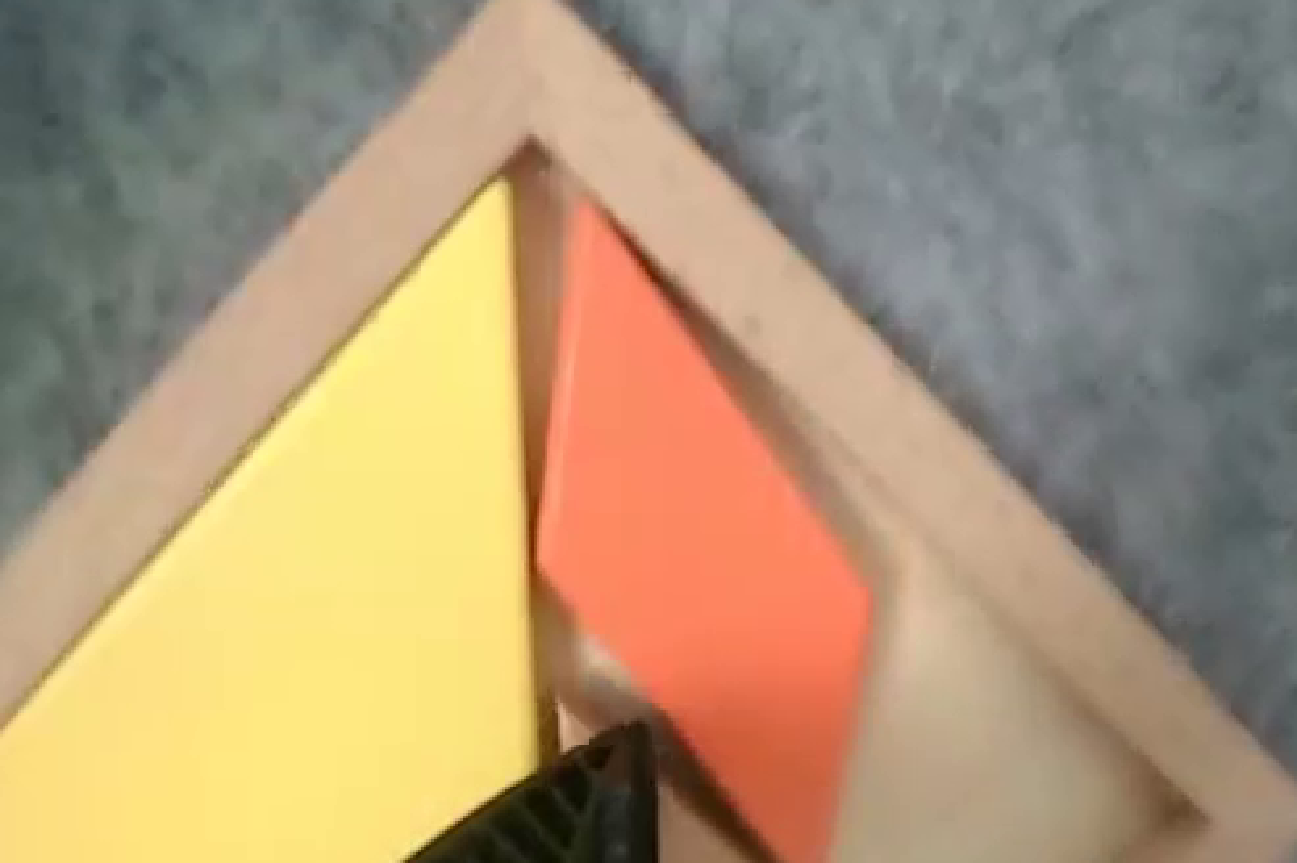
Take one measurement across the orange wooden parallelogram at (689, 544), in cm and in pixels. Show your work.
Real size ≈ 2.6 cm
Endpoints: (581, 626), (788, 471)
Size in pixels = √((788 - 581)² + (626 - 471)²) = 259 px
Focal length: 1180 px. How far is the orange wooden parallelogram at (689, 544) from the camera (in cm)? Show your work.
Distance from the camera = focal length × real size / size in pixels = 1180 × 2.6 / 259 = 11.8 cm
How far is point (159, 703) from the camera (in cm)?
11.5
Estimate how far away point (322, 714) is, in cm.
11.7
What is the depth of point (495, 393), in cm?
11.1
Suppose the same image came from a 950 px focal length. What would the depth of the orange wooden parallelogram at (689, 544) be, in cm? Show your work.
Distance from the camera = focal length × real size / size in pixels = 950 × 2.6 / 259 = 9.5 cm
